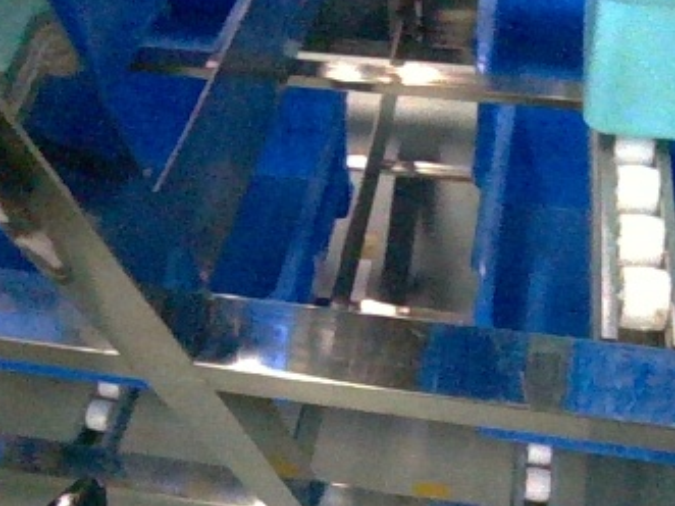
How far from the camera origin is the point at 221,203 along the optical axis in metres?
0.456

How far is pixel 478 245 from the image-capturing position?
29.12 inches

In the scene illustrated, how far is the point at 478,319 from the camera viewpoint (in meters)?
0.674

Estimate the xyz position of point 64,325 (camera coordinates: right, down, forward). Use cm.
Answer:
(-13.1, 3.5, 39.9)

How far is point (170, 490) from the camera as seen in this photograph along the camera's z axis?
0.754 metres

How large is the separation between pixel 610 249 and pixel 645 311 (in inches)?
1.71

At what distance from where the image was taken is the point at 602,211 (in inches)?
16.95

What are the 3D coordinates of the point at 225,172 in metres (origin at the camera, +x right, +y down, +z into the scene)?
(-0.061, -0.043, 0.455)

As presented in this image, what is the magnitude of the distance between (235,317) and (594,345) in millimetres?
167

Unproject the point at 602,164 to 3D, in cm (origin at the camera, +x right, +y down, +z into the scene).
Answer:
(14.6, -4.9, 45.4)

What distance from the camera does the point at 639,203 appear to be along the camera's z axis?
16.73 inches

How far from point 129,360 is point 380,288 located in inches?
29.57

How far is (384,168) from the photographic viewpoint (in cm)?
103.7

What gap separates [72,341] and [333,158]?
1.427 ft

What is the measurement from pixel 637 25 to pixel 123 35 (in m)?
0.295

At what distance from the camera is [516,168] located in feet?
2.893

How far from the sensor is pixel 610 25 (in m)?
0.395
